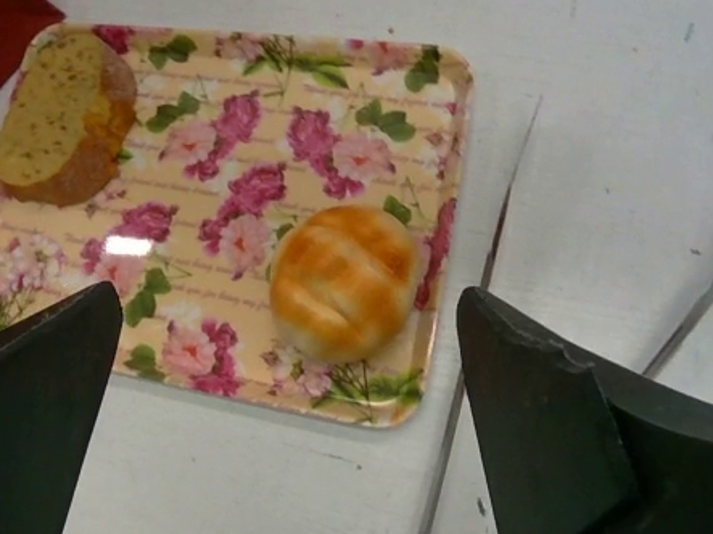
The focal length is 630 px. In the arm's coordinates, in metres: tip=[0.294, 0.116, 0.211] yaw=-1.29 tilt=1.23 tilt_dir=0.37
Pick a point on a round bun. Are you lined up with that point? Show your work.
Round bun: at (346, 266)
Going straight down, the gripper lands at: (382, 381)
Gap right in the picture ~ -0.010 m
Gap up in the picture ~ 0.049 m
Picture right, in the arm's axes = (cos(yaw), sin(yaw)) = (cos(-1.29), sin(-1.29)) = (0.277, -0.961)
Picture up, in the arm's axes = (-sin(yaw), cos(yaw)) = (0.961, 0.277)
Move = gap right * picture right + gap up * picture up = -0.010 * (0.277, -0.961) + 0.049 * (0.961, 0.277) = (0.044, 0.023) m
New position = tip + move = (0.294, 0.116) + (0.044, 0.023) = (0.338, 0.139) m
Distance to move = sqrt(0.044**2 + 0.023**2) = 0.050 m
Lined up (within 0.02 m)? 0.050 >= 0.02, so no
